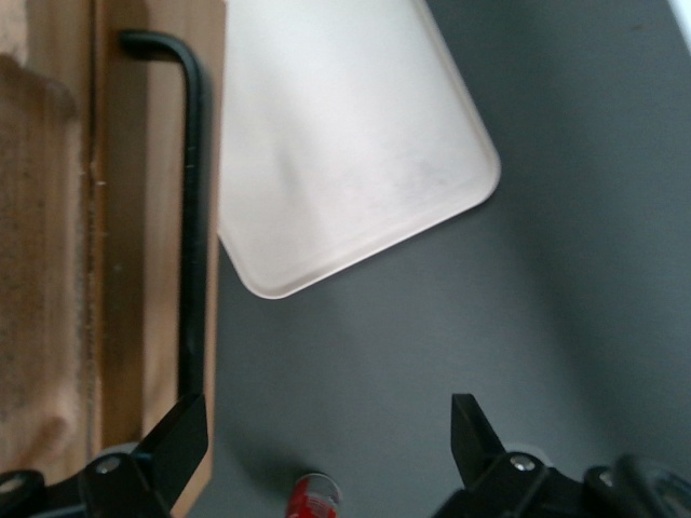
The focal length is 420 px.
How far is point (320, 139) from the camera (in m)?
0.404
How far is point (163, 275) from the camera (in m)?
0.169
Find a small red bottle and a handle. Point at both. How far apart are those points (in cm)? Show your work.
Small red bottle: at (313, 499), depth ≈ 41.1 cm
Handle: at (193, 248), depth ≈ 14.6 cm
Gap across the image ≈ 24.3 cm
Depth gap = 41.1 - 14.6 = 26.5 cm
Straight-line distance = √(gap across the image² + depth gap²) = √(24.3² + 26.5²) = 36.0 cm
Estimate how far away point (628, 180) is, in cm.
38.5
